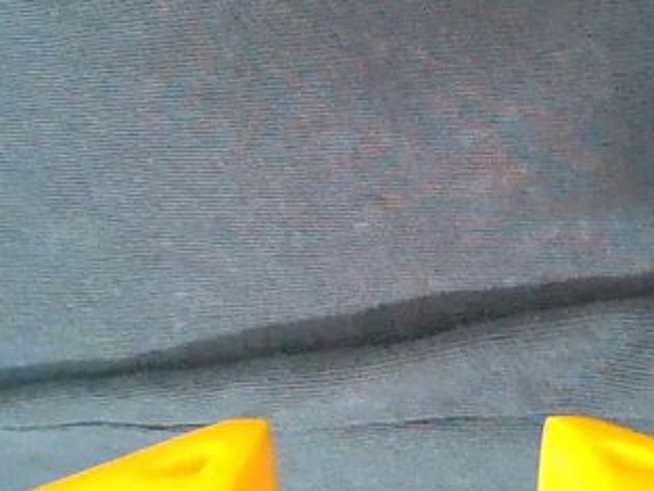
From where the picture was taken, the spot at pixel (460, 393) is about 129 mm away.
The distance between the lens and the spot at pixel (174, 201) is 140 mm.
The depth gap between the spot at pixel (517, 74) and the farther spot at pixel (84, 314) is 60 mm.
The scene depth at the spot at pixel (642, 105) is 100 mm.
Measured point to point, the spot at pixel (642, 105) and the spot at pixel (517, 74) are 16 mm apart.
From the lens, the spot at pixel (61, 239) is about 156 mm away.
